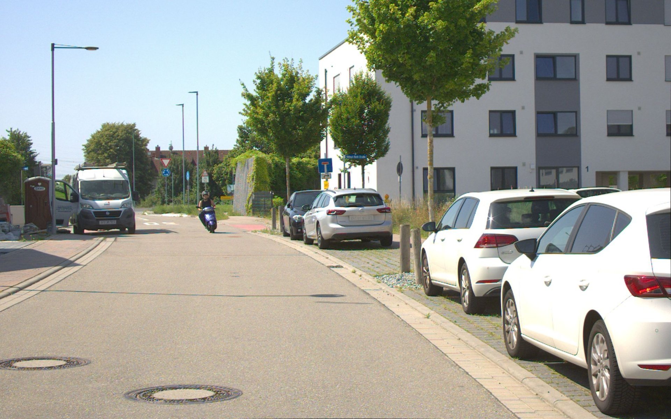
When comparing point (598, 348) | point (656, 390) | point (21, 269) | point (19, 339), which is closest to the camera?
point (656, 390)

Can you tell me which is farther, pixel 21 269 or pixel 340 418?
pixel 21 269

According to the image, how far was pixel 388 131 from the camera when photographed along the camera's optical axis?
163 feet

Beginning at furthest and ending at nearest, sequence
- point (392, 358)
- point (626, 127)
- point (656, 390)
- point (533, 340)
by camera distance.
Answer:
point (626, 127)
point (392, 358)
point (533, 340)
point (656, 390)

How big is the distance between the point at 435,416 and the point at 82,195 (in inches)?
1437

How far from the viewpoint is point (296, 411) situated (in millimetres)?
8171

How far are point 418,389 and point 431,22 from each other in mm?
10395

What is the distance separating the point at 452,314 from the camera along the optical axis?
47.1 feet

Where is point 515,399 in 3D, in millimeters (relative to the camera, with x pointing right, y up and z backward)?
(1333, -1413, -8778)

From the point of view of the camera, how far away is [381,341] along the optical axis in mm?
11927

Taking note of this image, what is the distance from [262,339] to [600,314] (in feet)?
16.4

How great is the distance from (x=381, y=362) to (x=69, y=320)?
4792 millimetres

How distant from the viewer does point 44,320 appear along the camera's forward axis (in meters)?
13.8

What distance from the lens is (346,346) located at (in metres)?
11.6

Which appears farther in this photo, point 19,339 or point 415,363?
point 19,339

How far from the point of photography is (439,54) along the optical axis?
1887 cm

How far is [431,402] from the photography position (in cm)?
861

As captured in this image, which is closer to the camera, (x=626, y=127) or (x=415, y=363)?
(x=415, y=363)

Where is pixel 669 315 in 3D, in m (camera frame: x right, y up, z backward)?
(2.04, -0.67, -7.26)

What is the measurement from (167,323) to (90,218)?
31.9m

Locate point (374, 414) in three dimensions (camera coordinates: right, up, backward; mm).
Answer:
(280, -1406, -8089)

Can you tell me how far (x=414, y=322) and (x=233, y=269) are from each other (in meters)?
9.54

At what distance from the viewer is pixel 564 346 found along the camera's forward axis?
8807 mm
